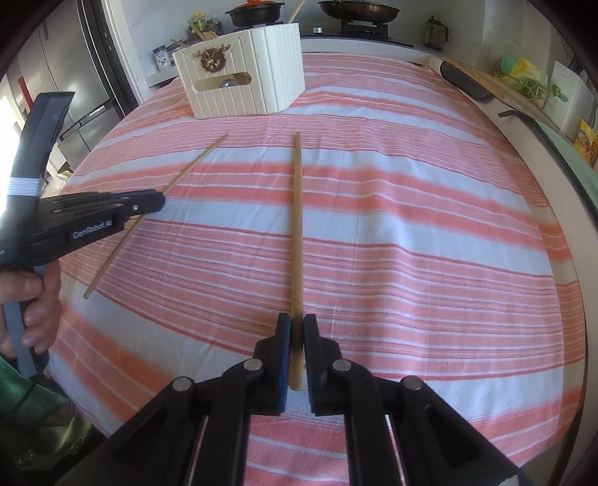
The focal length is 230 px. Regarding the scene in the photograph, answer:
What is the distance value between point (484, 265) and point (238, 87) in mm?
327

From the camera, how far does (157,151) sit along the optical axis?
25.4cm

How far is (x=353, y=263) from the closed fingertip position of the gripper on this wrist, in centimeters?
5.1

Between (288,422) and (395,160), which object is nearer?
(288,422)

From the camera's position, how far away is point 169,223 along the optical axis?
0.587 feet

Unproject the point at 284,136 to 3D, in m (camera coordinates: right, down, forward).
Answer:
(-0.012, -0.132, 0.226)

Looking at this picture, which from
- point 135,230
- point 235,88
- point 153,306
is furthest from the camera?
point 235,88

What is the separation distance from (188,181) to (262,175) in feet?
0.26

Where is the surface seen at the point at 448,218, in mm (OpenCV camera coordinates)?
(124, -32, 154)

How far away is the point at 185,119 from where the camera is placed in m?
0.30

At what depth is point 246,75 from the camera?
8.44 inches

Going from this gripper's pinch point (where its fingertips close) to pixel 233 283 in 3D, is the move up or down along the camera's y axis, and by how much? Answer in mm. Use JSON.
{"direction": "up", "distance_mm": 20}

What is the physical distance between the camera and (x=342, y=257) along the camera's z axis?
0.15 meters

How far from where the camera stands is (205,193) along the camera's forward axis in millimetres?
192

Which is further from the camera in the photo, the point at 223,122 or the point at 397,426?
the point at 223,122

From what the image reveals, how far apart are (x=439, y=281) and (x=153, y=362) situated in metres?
0.20

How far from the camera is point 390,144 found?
0.20 metres

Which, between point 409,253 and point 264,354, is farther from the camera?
point 409,253

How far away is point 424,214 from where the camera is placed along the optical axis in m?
0.16

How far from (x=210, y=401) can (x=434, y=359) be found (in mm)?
119

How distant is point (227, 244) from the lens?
0.16m

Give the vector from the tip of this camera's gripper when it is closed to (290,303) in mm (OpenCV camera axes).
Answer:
(-4, -10, 6)

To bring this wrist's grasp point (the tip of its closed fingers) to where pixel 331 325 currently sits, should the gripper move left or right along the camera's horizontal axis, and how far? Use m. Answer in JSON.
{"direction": "right", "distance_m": 0.020}

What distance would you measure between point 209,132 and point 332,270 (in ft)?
0.80

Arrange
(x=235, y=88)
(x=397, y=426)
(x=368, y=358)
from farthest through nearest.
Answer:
(x=235, y=88) > (x=368, y=358) > (x=397, y=426)

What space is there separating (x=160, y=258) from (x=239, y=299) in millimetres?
79

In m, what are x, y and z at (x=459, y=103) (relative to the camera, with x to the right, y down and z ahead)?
(0.325, -0.306, 0.286)
